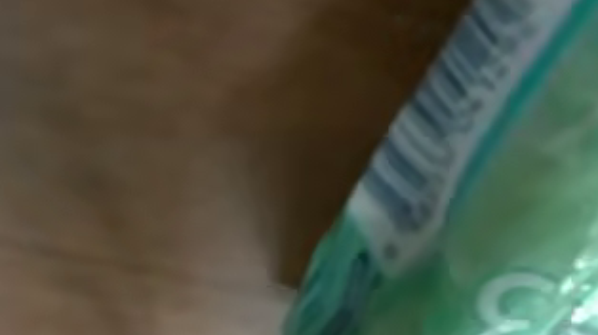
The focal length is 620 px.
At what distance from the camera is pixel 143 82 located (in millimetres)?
72

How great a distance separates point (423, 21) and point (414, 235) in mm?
24

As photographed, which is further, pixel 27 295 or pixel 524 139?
pixel 27 295

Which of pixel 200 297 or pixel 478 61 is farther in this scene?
pixel 200 297

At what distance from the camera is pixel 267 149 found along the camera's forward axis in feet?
0.258

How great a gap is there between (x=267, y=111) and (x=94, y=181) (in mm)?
25

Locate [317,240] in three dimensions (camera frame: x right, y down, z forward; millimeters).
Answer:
(2, 11, 88)

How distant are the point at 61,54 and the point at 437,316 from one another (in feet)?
0.168

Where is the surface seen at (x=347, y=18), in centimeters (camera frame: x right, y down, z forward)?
(0.5, -1.6, 7.0)

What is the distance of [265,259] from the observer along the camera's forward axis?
0.089 m

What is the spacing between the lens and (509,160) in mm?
65

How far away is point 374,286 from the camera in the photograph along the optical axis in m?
0.074

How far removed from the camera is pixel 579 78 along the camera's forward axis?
0.206 ft

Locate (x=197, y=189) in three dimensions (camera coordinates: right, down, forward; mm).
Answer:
(-13, 3, 81)

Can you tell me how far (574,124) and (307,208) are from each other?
0.114 feet

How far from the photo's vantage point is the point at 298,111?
0.249 feet

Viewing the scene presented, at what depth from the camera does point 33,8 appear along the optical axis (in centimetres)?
6.7

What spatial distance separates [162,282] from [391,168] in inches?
1.51

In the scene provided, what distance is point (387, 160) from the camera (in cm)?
7.6
